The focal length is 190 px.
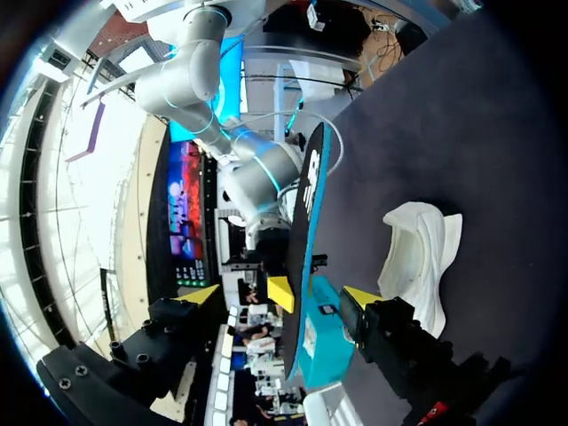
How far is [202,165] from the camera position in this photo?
5.68m

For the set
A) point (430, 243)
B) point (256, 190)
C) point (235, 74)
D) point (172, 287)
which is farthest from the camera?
point (172, 287)

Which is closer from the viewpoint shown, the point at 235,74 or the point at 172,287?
the point at 235,74

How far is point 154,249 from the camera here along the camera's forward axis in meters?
4.83

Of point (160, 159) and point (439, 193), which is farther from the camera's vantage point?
point (160, 159)

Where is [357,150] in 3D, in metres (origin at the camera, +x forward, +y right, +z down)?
(0.484, 0.213, -0.191)

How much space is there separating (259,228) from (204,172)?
6.28m

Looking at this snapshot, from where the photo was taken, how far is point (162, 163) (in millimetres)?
5125

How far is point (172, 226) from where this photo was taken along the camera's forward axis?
5.46 meters

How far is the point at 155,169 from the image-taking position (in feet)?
15.85

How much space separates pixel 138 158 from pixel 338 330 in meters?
6.11

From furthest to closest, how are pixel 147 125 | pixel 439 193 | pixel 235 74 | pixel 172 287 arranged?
pixel 172 287 → pixel 147 125 → pixel 235 74 → pixel 439 193

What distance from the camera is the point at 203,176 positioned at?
5.79 m

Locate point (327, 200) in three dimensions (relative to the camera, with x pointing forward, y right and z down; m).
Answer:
(0.739, 0.182, -0.069)

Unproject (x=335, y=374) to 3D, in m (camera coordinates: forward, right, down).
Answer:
(0.455, 0.178, 0.534)

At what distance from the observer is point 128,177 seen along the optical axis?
12.746ft

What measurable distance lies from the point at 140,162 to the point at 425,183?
20.325ft

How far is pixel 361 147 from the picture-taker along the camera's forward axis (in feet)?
1.50

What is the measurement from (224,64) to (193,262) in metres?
5.97

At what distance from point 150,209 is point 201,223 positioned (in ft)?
5.76

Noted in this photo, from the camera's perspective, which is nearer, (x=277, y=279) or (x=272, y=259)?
(x=277, y=279)

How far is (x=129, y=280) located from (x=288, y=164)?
5.85 m

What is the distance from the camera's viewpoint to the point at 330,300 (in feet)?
1.92
